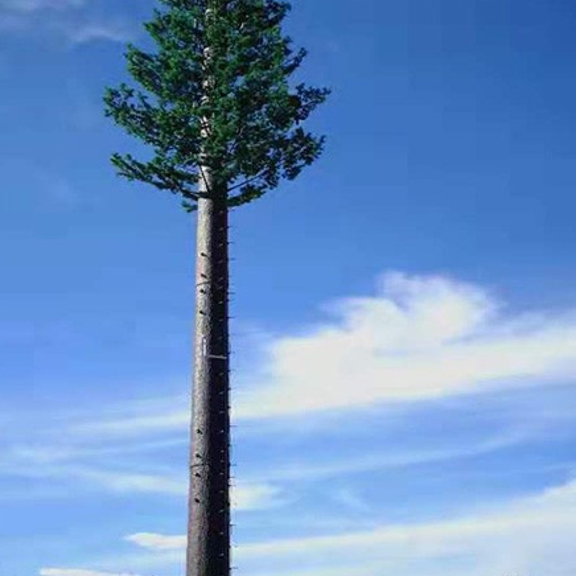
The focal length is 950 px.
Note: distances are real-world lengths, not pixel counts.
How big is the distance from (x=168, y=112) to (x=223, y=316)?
12.4 ft

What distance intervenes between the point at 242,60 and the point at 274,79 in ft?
2.07

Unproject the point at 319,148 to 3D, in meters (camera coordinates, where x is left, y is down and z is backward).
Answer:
(-0.53, -2.46, -17.08)

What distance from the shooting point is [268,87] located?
16.4 meters

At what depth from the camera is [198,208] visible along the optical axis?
1601 centimetres

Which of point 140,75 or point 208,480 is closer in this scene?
point 208,480

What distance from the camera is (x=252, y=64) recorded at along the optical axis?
648 inches

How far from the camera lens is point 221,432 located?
46.2ft

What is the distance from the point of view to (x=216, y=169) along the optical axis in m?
16.0

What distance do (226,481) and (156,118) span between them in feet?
20.9

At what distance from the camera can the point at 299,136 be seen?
16.9 meters

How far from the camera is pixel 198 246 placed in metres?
15.5

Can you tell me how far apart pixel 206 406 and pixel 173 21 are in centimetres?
682

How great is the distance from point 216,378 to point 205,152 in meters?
4.05

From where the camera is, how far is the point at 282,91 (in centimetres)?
1647

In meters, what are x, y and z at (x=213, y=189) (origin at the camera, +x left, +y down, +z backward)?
(1.25, -1.64, -15.94)

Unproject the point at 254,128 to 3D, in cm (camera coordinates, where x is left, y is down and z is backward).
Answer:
(59, -271, -1645)

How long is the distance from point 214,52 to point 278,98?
133 centimetres

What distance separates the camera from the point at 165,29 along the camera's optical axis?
54.8ft

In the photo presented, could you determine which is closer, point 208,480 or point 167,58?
point 208,480
